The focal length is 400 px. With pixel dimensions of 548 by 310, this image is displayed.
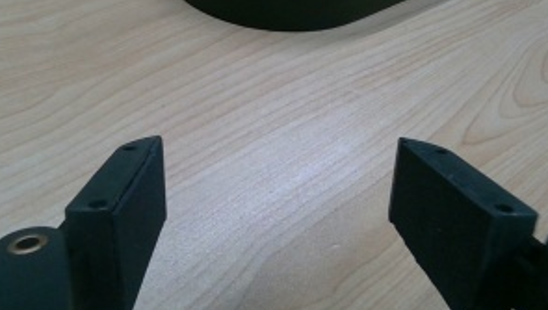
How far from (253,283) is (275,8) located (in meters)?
0.146

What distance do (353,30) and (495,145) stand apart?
0.098 m

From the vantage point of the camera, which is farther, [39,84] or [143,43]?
[143,43]

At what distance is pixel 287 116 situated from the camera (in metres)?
0.187

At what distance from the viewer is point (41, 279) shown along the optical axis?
5.5 cm

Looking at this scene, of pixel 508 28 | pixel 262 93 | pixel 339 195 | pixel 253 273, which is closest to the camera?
pixel 253 273

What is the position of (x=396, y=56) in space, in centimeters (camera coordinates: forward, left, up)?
(22.5, -6.6, 5.4)

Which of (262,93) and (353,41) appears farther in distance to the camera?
(353,41)

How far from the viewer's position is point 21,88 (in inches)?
6.96

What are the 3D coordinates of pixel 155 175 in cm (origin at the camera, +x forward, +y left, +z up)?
(9.2, 2.8, -0.5)

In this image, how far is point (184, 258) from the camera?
0.139 metres

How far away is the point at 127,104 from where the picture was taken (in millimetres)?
179

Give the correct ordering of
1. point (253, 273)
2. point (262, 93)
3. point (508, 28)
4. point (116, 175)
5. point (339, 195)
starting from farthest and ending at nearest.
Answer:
point (508, 28)
point (262, 93)
point (339, 195)
point (253, 273)
point (116, 175)

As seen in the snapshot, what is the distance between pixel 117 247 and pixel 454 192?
0.063 m

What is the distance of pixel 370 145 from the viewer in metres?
0.182

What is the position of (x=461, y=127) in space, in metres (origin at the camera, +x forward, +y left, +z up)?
(0.196, -0.087, 0.013)

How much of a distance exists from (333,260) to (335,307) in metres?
0.016

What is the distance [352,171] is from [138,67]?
0.114m

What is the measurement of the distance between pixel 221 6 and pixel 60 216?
0.460 ft

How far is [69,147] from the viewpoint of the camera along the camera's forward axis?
16.0 cm

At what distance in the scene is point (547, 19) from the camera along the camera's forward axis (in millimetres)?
266

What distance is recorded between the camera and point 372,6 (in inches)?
9.51

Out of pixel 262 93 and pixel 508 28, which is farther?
pixel 508 28
